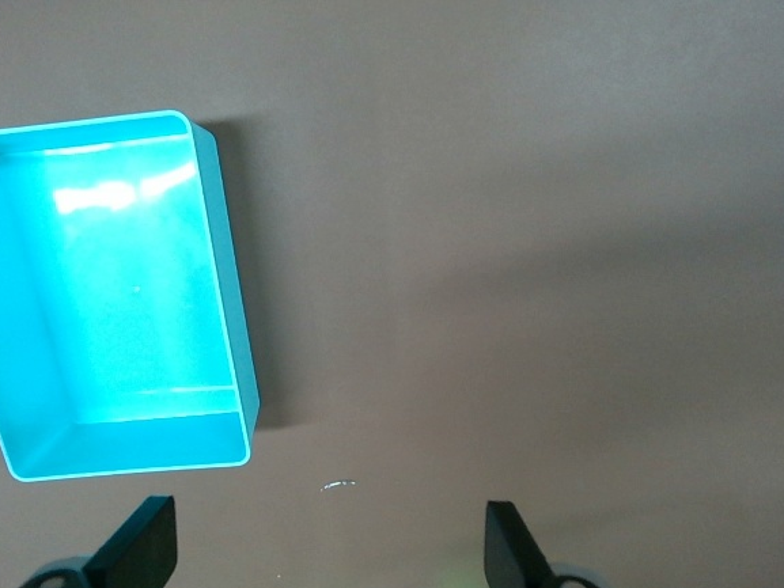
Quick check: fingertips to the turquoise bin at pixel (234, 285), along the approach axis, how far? around 37.1 centimeters
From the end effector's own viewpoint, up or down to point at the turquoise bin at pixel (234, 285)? up
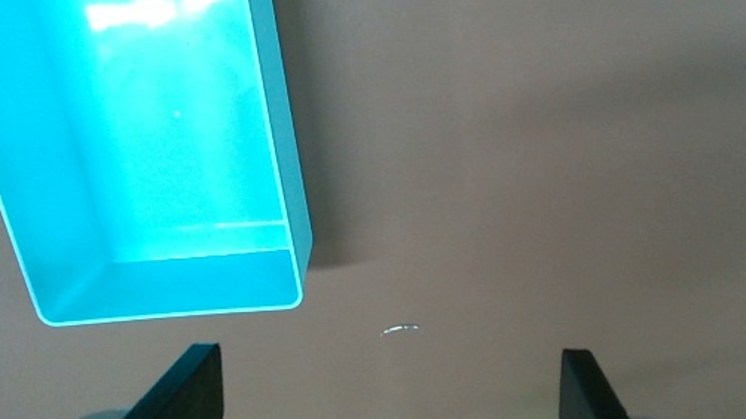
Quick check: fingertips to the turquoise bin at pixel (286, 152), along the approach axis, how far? around 34.8 centimeters
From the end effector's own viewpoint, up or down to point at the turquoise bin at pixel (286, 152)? up
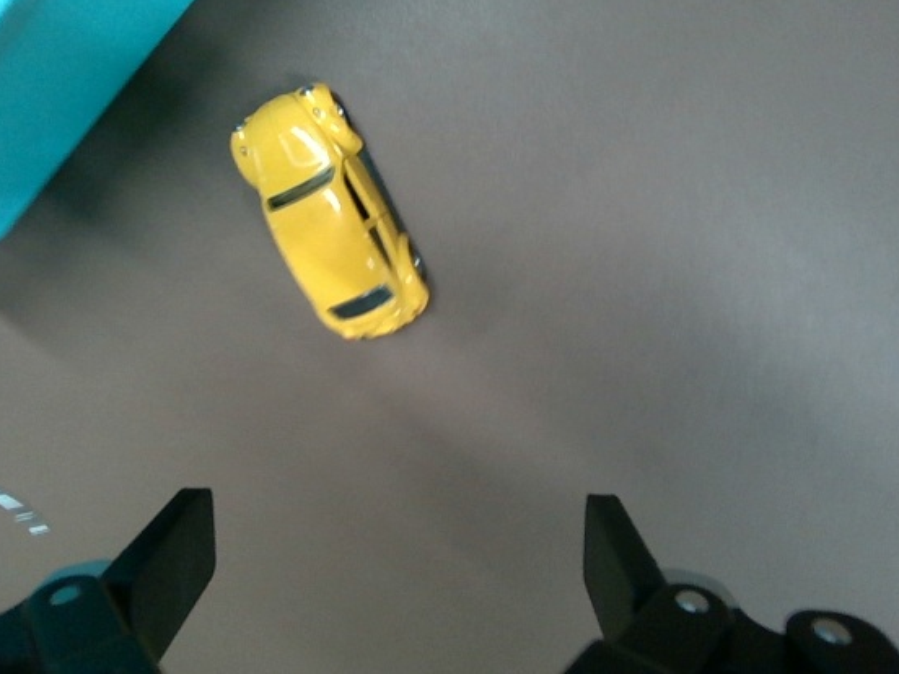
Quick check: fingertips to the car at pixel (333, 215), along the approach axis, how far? around 8.4 centimeters
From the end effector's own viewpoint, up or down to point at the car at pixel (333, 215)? up
